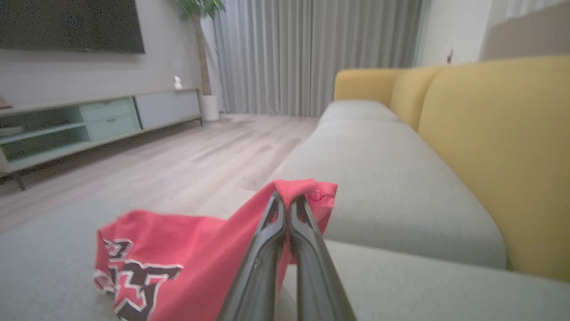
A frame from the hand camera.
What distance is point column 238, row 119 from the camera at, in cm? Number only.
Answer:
340
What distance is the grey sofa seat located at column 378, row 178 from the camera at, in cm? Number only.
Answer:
58
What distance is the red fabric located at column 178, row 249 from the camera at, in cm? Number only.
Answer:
25
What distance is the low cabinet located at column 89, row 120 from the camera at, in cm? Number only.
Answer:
167
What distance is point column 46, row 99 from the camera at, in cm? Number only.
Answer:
165
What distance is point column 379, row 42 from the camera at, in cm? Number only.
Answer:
296
